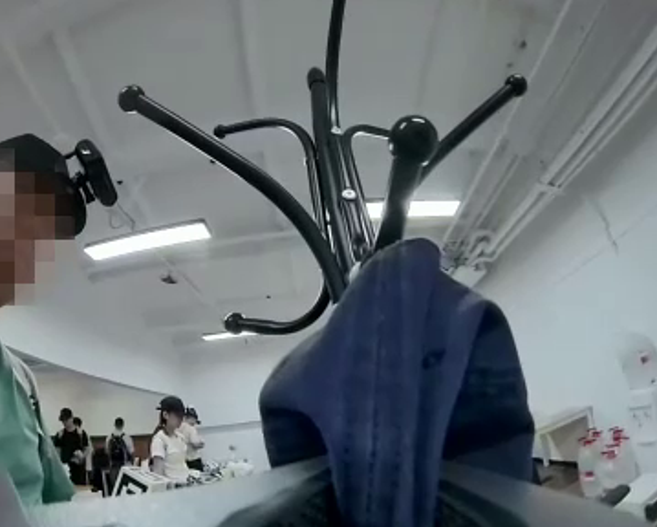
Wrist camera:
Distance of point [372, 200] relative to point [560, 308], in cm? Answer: 242.1 centimeters
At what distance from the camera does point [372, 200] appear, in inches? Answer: 94.4 inches
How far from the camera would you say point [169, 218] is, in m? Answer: 3.408 meters
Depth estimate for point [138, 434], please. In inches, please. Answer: 157.2 inches
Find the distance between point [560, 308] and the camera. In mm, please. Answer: 2394 millimeters
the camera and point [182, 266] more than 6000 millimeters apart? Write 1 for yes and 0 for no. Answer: 0
